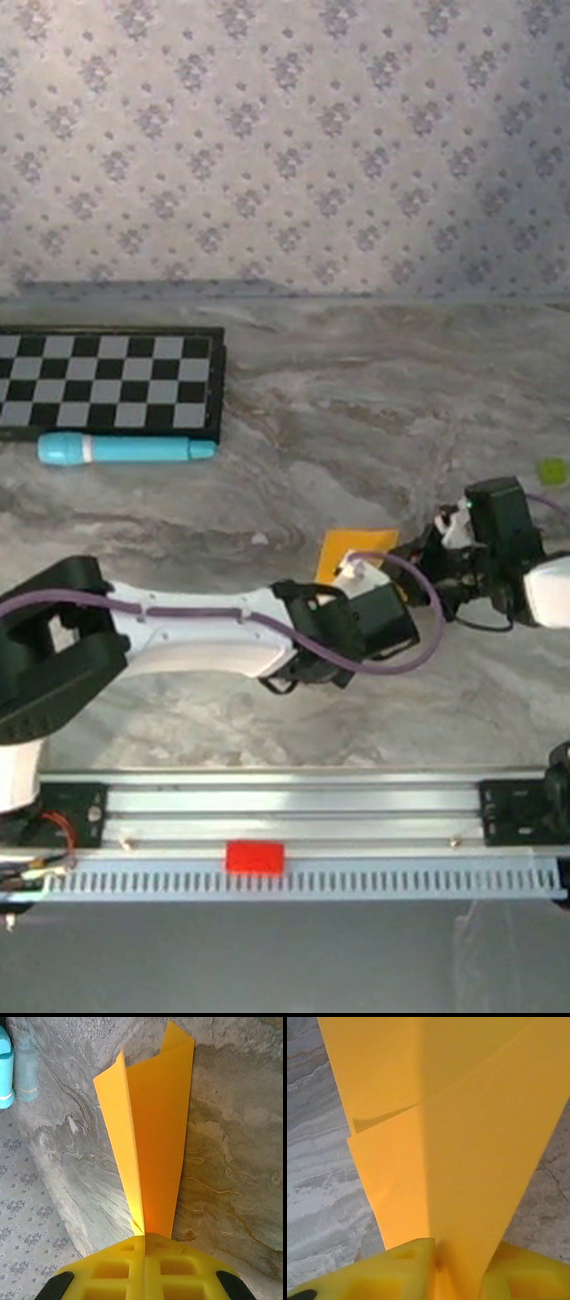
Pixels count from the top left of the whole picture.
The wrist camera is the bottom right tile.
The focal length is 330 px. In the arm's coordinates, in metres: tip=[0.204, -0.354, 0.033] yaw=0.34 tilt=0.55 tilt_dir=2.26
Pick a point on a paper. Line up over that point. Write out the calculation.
Paper: pixel (486, 1096)
Spot straight below the gripper: (452, 1255)
Gap right in the image: about 0.010 m
Gap up in the image: about 0.044 m
Image right, in the arm's axes = (cos(yaw), sin(yaw)) = (cos(0.34), sin(0.34)) = (0.943, 0.333)
Image up, in the arm's axes = (-sin(yaw), cos(yaw)) = (-0.333, 0.943)
Move = gap right * image right + gap up * image up = 0.010 * (0.943, 0.333) + 0.044 * (-0.333, 0.943) = (-0.005, 0.045) m
Target = tip + move = (0.204, -0.354) + (-0.005, 0.045) = (0.199, -0.309) m
Distance to move = sqrt((-0.005)^2 + 0.045^2) = 0.045 m
Lined up before the move (within 0.02 m)? 0.045 >= 0.02, so no
